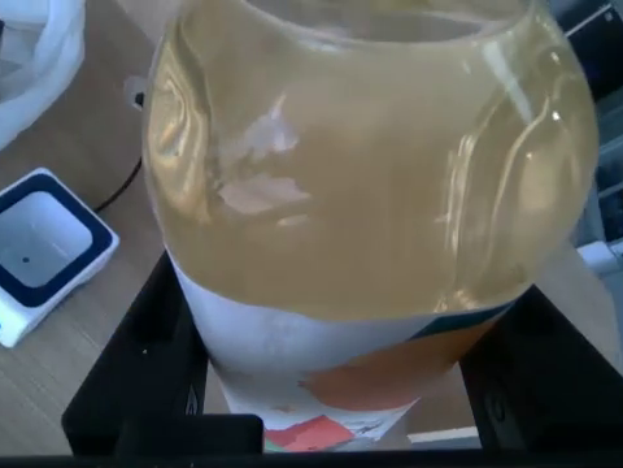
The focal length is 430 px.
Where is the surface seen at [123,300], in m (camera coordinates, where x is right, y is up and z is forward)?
(-0.185, -0.066, 0.403)

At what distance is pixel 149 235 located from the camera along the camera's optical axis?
450mm

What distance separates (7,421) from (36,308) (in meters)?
0.087

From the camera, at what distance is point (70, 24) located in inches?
16.98

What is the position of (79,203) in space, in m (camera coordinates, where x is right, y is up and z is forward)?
(-0.216, 0.028, 0.377)

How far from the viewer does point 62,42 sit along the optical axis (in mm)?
427

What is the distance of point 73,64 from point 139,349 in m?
0.469

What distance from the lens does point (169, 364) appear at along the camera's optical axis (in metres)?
0.078

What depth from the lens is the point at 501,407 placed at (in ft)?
0.282

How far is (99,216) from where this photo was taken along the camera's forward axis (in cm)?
42.0

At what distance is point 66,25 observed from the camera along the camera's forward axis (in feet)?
1.403

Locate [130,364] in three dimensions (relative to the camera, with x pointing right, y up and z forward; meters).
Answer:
(-0.034, -0.024, 0.076)

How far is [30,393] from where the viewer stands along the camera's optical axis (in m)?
0.322

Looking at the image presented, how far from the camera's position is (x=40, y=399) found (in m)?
0.325
